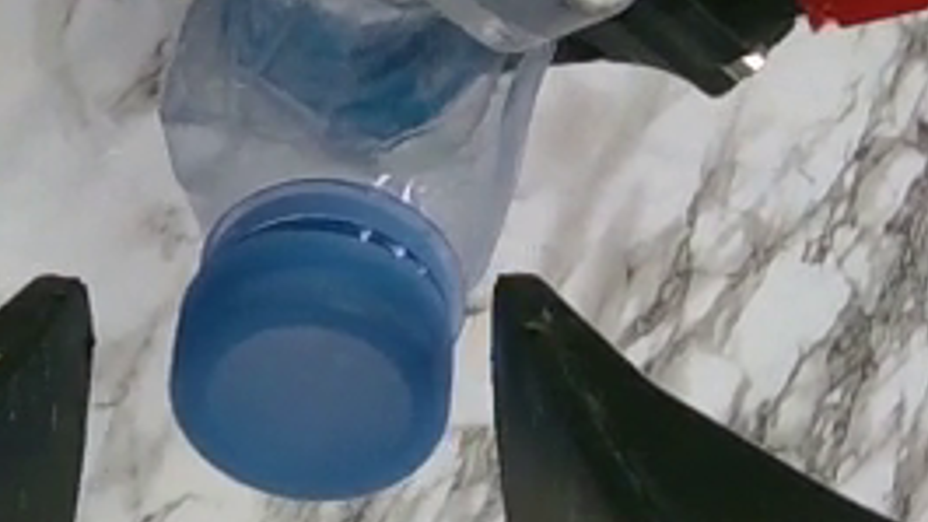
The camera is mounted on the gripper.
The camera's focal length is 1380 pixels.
The bottle @ column 344, row 131 needs to end up where the blue cap @ column 320, row 313 is; how far left/right, up/down and forward/back should it go by the camera's axes?
=> left by 0.003 m, down by 0.019 m, back by 0.036 m
Based on the image, is the blue cap @ column 320, row 313 more than 0.02 m across? (Y/N)
=> Y
